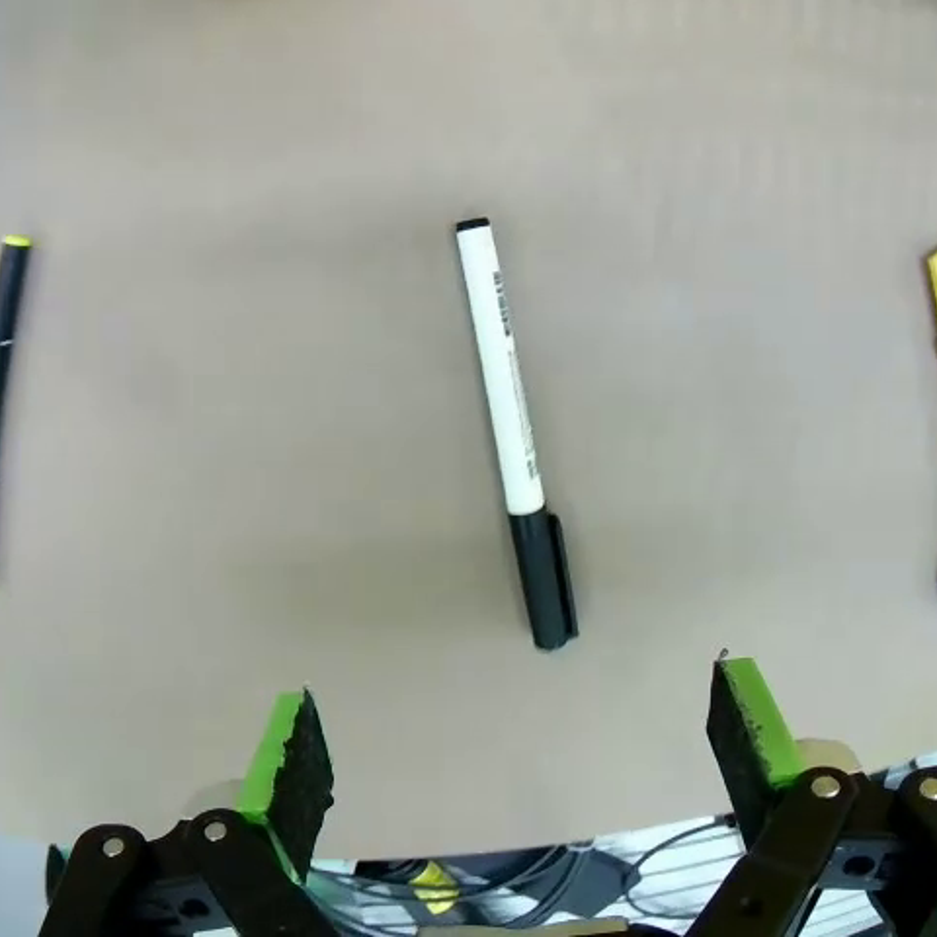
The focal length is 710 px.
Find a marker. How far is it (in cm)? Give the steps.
Location: (537, 528)
Edge pixels: (475, 218), (559, 647)
Apparent size = sqrt((559 - 475)^2 + (647 - 218)^2) = 437 px
Actual size ≈ 13.8 cm
Depth = focal length * actual size / apparent size = 710 * 13.8 / 437 = 22.4 cm
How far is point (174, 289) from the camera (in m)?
0.199
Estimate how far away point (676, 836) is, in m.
0.461
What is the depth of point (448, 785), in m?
0.258
